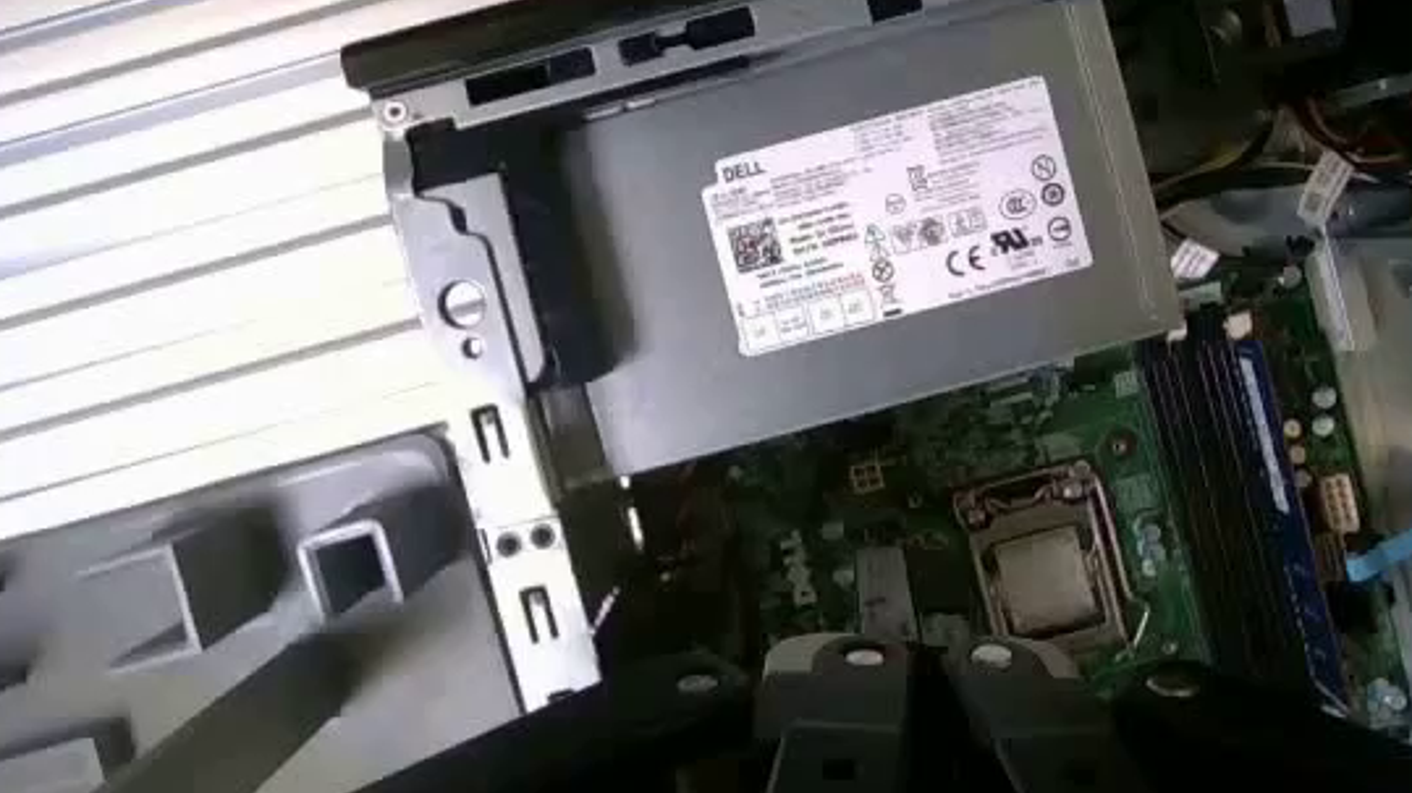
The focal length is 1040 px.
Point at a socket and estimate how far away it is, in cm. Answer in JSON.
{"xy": [1046, 579], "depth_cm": 36.3}
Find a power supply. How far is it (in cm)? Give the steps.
Location: (850, 244)
Edges: (593, 295), (1136, 147)
Size in the image = √((1136 − 593)² + (295 − 147)²) = 563 px
Real size ≈ 12.1 cm
Distance from the camera = focal length × real size ÷ size in the image = 1040 × 12.1 ÷ 563 = 22.4 cm
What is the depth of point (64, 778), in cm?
37.0
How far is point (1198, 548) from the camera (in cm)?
36.3
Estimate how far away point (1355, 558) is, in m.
0.347
